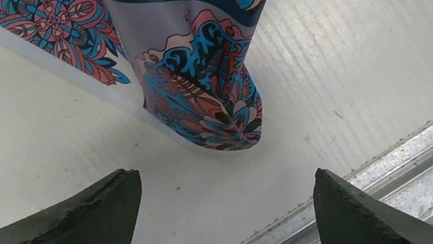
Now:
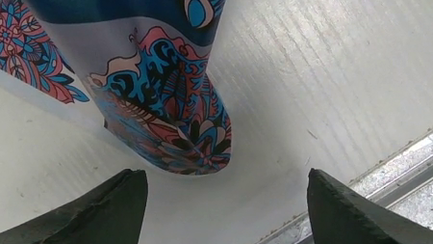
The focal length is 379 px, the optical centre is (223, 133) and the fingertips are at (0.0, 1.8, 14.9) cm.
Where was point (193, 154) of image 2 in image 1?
[231, 129]
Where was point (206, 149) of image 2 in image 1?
[240, 126]
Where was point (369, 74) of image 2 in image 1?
[392, 59]
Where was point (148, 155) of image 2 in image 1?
[186, 132]
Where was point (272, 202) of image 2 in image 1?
[300, 177]
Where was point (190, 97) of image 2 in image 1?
[231, 75]
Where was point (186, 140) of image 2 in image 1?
[226, 114]
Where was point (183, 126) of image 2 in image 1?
[223, 102]
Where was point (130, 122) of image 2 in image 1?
[177, 97]
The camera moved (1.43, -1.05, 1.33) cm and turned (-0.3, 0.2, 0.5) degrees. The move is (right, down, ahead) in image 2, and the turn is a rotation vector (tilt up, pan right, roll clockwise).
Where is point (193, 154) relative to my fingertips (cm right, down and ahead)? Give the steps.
Match in image 1: (231, 129)
Lens distortion: small
Corrected for the turn = (231, 129) rotated by (0.3, -0.2, -0.5) degrees = (230, 127)
Shift in x = 230 - 193 = 37 px
Pixels from centre = 230 - 223 = 7 px
Depth = (focal length * move right - pixels from centre * move ahead) / shift = (379 * 1.43 - 7 * 1.33) / 37 = (541.97 - 9.31) / 37 = 532.66 / 37 = 14.4 cm
Right of the camera = (x - centre x) * depth / focal length = (193 - 223) * 14.4 / 379 = -1.1 cm
Down from the camera = (y - centre y) * depth / focal length = (154 - 133) * 14.4 / 379 = 0.8 cm
From the fingertips = (right, down, depth) - fingertips = (-1.1, 0.8, 14.4) - (0.0, 1.8, 14.9) = (-1.1, -1.0, -0.5) cm
Between the fingers? maybe
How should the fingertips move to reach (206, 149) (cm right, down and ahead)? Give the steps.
Match in image 1: (240, 126)
Lens distortion: small
Corrected for the turn = (240, 126) rotated by (0.3, -0.2, -0.5) degrees = (239, 124)
Shift in x = 239 - 206 = 33 px
Pixels from centre = 239 - 223 = 16 px
Depth = (focal length * move right - pixels from centre * move ahead) / shift = (379 * 1.43 - 16 * 1.33) / 33 = (541.97 - 21.28) / 33 = 520.69 / 33 = 15.8 cm
Right of the camera = (x - centre x) * depth / focal length = (206 - 223) * 15.8 / 379 = -0.7 cm
Down from the camera = (y - centre y) * depth / focal length = (149 - 133) * 15.8 / 379 = 0.7 cm
From the fingertips = (right, down, depth) - fingertips = (-0.7, 0.7, 15.8) - (0.0, 1.8, 14.9) = (-0.7, -1.1, 0.9) cm
Between the fingers? maybe
